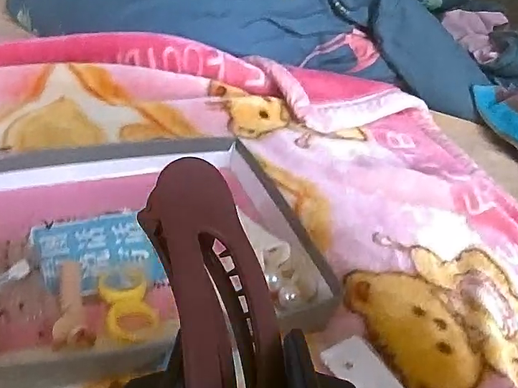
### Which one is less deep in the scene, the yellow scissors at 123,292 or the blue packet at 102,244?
The yellow scissors is closer.

